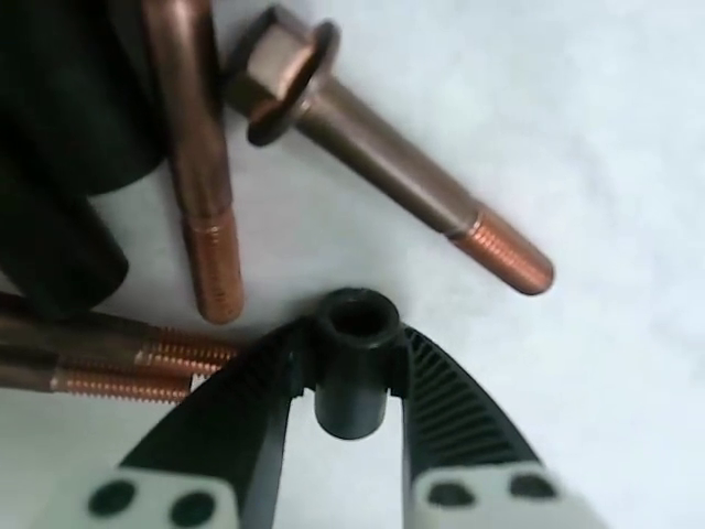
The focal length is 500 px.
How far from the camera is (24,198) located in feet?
0.249

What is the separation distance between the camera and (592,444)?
0.527ft

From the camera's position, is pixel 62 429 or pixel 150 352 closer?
pixel 150 352

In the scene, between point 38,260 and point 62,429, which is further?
point 62,429

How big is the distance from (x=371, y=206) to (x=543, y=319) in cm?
5.4

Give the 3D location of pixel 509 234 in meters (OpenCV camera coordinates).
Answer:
(0.029, -0.006, 0.098)

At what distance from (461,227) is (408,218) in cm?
1.2

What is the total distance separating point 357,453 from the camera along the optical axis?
0.158 m

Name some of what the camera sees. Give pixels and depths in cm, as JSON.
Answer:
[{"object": "bolts", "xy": [387, 154], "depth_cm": 8.1}, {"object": "black sleeve", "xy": [354, 381], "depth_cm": 11.0}]

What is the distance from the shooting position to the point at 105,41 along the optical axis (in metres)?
0.068

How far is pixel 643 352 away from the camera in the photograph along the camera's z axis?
13.0 cm

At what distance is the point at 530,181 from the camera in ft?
0.309

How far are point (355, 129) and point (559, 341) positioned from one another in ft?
0.265

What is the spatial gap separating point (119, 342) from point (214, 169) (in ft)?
0.161

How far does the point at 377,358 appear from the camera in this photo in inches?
4.18

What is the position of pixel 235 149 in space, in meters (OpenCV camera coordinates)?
(-0.022, -0.020, 0.087)

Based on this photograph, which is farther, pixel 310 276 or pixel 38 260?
pixel 310 276

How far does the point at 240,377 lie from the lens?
0.330 feet
